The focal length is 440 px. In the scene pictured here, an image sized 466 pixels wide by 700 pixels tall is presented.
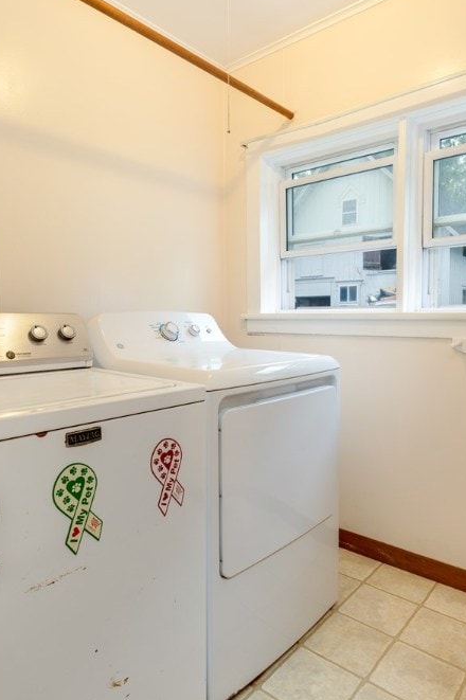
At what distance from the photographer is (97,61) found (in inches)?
73.5

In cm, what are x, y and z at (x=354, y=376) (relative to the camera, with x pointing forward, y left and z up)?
(207, -58, -13)

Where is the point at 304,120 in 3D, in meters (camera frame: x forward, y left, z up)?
(2.16, -0.35, 1.14)

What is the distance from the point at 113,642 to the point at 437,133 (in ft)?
7.14

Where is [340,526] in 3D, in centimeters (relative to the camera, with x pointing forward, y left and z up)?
(217, -53, -88)

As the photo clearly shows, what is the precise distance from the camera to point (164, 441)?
1068 millimetres

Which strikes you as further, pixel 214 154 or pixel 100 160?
pixel 214 154

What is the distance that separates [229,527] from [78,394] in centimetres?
56

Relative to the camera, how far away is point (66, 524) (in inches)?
35.0

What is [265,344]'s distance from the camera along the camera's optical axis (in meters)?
2.40

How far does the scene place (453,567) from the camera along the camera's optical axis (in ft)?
5.96

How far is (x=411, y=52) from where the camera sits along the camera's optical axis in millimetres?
1790

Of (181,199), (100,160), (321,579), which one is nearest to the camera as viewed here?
(321,579)

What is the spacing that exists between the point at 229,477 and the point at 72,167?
1.42 metres

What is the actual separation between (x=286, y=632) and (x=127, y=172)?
196 cm

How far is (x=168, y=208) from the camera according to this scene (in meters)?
2.20

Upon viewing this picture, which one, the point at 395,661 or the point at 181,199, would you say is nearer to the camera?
the point at 395,661

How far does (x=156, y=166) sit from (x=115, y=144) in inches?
9.0

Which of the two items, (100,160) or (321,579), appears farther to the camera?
(100,160)

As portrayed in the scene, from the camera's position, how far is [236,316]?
2.52m

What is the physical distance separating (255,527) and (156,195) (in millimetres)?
1588

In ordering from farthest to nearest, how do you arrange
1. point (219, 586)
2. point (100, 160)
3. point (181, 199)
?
point (181, 199) → point (100, 160) → point (219, 586)

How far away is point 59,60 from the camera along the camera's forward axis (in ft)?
5.73
